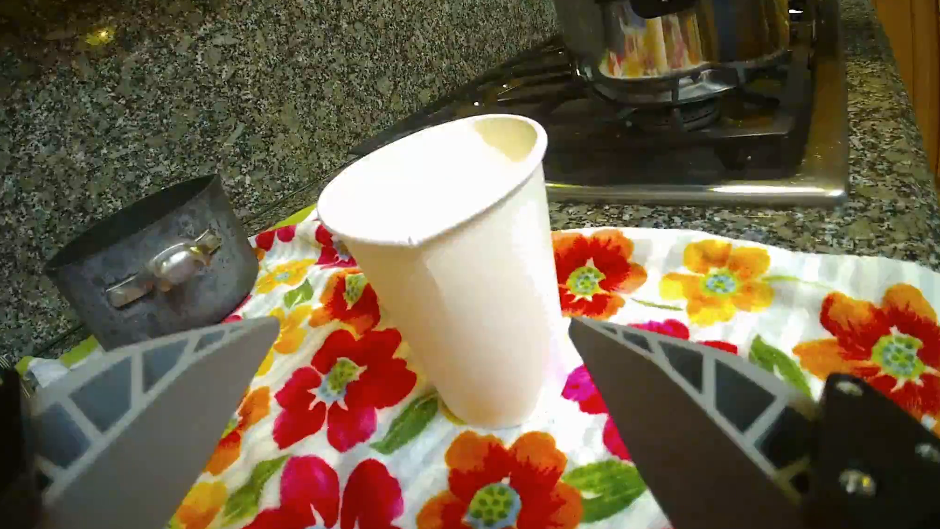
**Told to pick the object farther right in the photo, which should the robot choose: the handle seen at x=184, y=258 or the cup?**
the cup

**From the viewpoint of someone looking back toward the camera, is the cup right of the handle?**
no

